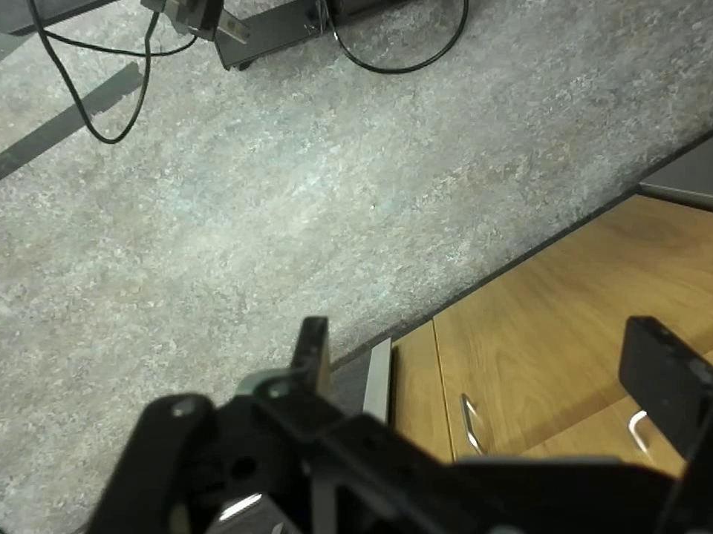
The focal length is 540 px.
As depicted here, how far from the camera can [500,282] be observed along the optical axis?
107.5 centimetres

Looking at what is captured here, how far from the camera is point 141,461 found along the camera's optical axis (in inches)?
3.69

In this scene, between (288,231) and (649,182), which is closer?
(649,182)

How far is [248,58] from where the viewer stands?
1.11 meters

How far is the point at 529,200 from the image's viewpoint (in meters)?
1.19

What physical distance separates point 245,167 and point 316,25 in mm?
339

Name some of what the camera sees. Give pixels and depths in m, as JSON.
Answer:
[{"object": "handle", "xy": [632, 425], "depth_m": 0.457}]

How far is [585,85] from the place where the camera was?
3.665 ft

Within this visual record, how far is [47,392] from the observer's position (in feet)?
4.65

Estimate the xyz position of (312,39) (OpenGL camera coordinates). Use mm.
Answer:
(-90, 466, -1116)

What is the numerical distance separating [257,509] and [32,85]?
1.07m

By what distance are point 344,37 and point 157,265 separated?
2.213 feet

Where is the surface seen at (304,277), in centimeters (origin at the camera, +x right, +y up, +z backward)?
(-12.0, -2.5, -127.1)

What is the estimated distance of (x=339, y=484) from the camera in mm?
91

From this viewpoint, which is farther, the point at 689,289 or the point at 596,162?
the point at 596,162

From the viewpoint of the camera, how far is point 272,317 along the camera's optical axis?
130.1 centimetres

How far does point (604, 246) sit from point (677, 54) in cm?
49.1

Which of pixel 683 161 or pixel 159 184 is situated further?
pixel 159 184
